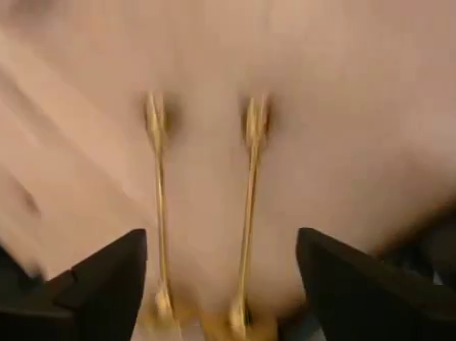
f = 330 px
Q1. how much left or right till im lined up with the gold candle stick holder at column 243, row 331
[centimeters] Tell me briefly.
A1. 4.2 cm right.

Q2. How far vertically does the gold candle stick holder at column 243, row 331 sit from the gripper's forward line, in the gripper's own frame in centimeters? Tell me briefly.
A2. 19.2 cm down relative to the gripper axis.

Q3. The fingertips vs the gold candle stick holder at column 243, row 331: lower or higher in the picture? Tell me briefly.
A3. In the picture, the fingertips appear higher than the gold candle stick holder at column 243, row 331.

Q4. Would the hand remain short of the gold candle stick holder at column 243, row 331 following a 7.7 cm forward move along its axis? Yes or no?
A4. yes

